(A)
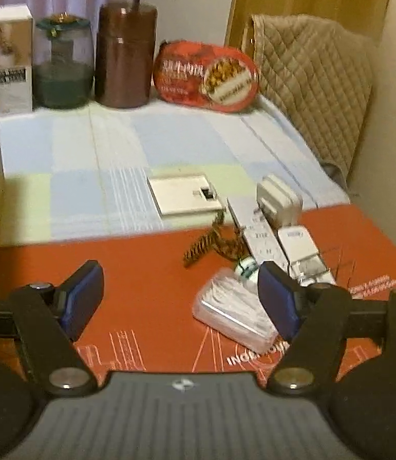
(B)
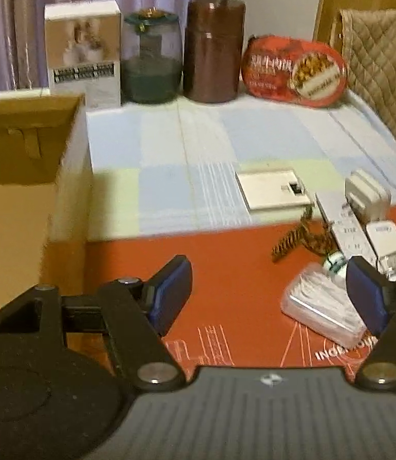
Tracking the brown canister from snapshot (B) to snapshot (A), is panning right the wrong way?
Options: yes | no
yes
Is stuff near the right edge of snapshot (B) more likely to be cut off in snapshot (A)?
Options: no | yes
no
